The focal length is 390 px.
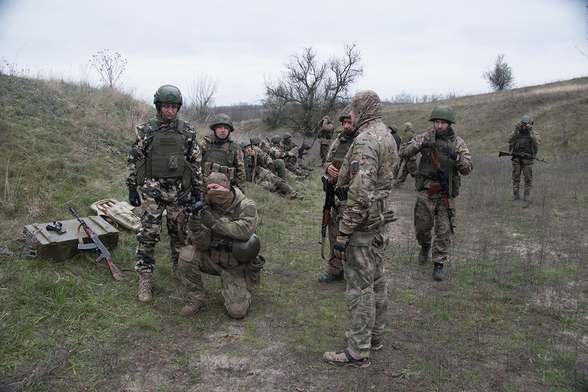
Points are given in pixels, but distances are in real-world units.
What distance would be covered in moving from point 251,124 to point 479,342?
1593 inches

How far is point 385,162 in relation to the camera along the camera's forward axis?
10.6ft

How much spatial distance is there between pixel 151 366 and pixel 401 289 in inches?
121

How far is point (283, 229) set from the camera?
293 inches

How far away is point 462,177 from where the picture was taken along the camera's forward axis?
13219 millimetres

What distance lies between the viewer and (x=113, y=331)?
3.65m

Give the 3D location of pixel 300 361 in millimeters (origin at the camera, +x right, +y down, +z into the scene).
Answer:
(57, 1425, 3359)

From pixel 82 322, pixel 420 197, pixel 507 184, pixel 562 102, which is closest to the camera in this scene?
pixel 82 322

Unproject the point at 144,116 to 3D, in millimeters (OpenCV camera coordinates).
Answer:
(-4037, -2133, 10523)

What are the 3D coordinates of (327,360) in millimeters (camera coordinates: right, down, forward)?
(281, 1393, 3312)

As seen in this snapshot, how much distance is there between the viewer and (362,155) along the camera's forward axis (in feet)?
10.3

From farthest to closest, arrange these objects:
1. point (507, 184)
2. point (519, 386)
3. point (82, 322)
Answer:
point (507, 184) → point (82, 322) → point (519, 386)

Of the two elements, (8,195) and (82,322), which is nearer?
(82,322)

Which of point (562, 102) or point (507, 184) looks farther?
point (562, 102)

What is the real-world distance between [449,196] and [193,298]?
3.47m

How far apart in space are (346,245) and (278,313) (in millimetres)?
1529

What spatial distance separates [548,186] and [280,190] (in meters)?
7.61

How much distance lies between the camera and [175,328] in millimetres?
3854

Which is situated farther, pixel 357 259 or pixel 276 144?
pixel 276 144

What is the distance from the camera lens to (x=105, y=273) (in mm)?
4703

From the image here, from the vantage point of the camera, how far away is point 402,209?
9.55 metres

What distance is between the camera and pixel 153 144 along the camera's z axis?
432cm

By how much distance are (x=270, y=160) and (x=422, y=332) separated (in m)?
7.29
